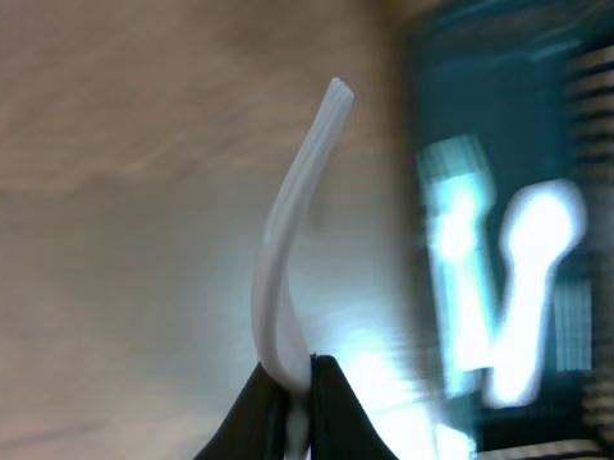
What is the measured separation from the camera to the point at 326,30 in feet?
0.867

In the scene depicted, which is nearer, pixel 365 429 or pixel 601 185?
pixel 365 429

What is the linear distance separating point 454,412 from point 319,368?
273 millimetres

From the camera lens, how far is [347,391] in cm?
7.3

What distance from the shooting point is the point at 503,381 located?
305 millimetres

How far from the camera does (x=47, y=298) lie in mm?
290

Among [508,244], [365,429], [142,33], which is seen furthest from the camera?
[508,244]

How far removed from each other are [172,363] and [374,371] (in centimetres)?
14.8

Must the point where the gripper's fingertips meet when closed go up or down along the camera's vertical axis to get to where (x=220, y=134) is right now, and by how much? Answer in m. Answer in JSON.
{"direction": "up", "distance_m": 0.097}

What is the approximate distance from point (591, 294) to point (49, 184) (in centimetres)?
37.8

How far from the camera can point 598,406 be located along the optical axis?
0.294 meters

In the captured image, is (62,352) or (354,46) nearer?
(354,46)

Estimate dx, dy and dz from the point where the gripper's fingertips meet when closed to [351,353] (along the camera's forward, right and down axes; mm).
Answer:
(206, 36, 55)

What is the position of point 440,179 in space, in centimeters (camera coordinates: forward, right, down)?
(28.0, 8.9, -3.4)

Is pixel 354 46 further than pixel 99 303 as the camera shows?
No

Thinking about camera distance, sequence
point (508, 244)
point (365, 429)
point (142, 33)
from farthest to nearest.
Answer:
1. point (508, 244)
2. point (142, 33)
3. point (365, 429)

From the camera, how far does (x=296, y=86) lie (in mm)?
270

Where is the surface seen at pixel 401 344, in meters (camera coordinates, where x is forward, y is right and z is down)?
(0.301, 0.067, 0.082)

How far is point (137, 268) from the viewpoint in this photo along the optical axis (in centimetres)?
28.8

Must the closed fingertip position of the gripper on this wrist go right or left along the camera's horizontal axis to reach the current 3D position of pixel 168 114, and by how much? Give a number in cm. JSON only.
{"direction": "left", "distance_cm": 8.7}

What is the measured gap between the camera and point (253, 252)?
0.287 metres

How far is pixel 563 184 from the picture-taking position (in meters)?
0.279

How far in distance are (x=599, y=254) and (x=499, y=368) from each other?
10.3 centimetres

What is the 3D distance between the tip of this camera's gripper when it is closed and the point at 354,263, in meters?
0.199

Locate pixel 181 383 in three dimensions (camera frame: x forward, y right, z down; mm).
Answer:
(303, -94, 114)

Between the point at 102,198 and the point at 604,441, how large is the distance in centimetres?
38.4

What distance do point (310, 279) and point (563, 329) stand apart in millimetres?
181
